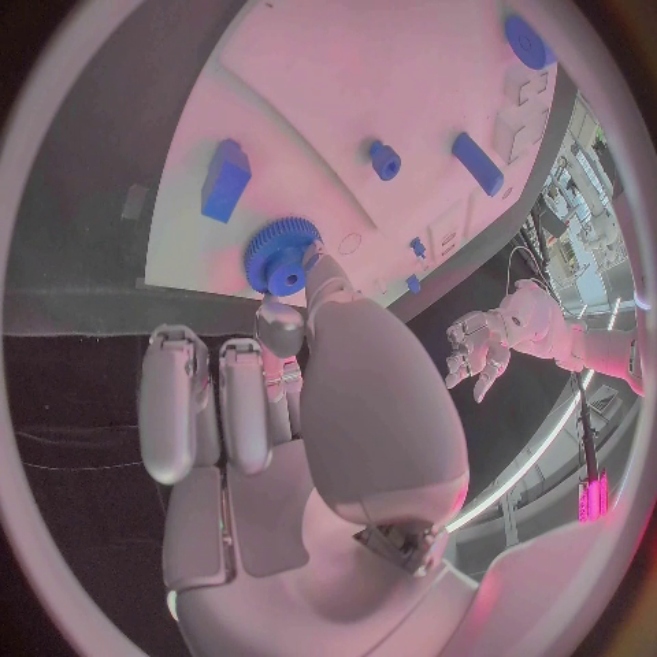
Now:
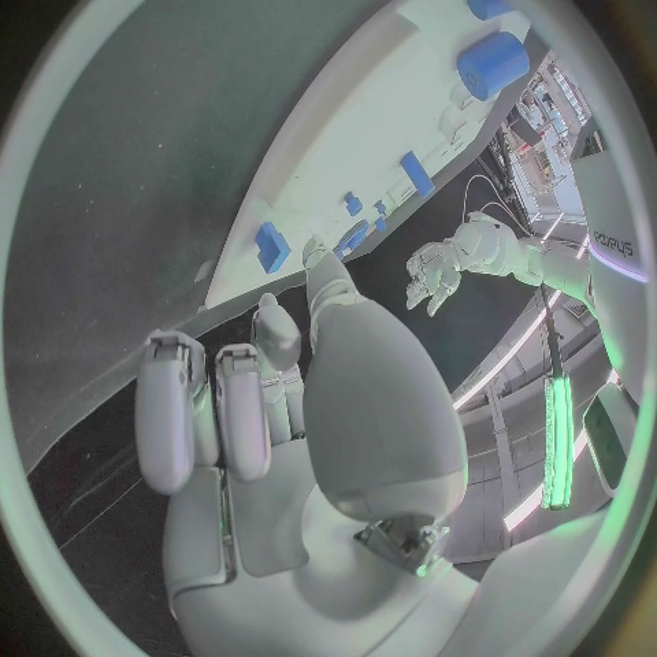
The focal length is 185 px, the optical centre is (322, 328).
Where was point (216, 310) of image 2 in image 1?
[170, 305]
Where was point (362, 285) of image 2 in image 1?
hidden
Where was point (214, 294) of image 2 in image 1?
[154, 263]
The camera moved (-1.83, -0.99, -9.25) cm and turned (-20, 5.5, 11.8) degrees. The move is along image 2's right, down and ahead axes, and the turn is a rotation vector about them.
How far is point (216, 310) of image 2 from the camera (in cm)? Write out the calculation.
Same point in image 1: (170, 305)
Lens distortion: too large to triangulate
Depth by eye: about 19.5 cm
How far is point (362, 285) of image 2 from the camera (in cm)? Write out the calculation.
Same point in image 1: hidden, so can't triangulate
Depth by eye: about 119.8 cm
